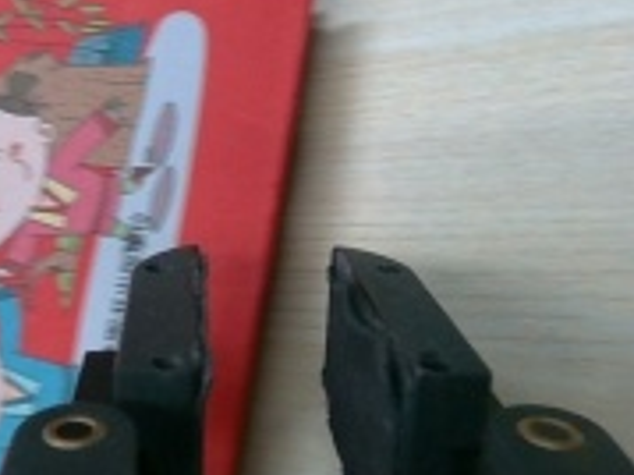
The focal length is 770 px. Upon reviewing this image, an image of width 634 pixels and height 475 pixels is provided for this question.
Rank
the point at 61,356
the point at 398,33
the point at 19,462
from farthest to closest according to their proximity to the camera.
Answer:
the point at 398,33
the point at 61,356
the point at 19,462

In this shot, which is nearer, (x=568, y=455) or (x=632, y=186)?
(x=568, y=455)

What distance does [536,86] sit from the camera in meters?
0.124

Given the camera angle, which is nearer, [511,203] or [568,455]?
[568,455]

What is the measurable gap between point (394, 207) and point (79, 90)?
57 mm

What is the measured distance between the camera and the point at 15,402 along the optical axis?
0.109 metres

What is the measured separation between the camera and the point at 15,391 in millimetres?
110

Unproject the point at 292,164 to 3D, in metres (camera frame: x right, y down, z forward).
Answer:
(-0.005, -0.013, 0.139)

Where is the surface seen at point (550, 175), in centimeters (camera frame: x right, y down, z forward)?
(3.3, -0.9, 11.9)

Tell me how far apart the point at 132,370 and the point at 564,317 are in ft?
0.214

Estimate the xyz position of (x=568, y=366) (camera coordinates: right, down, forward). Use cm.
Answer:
(3.3, 1.7, 10.9)

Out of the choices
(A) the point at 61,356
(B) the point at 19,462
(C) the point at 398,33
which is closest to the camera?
(B) the point at 19,462

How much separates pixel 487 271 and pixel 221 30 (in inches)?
2.26

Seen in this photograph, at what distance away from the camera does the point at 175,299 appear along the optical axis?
84 mm

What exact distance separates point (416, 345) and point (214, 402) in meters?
0.058

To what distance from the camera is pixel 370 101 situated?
0.447 feet

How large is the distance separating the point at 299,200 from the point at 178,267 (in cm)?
4.6

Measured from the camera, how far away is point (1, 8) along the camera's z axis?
13.4cm

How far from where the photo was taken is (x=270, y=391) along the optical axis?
126mm

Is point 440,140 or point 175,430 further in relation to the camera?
point 440,140

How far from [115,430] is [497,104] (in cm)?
8.4

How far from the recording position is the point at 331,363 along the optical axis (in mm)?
97

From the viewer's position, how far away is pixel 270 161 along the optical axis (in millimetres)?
134
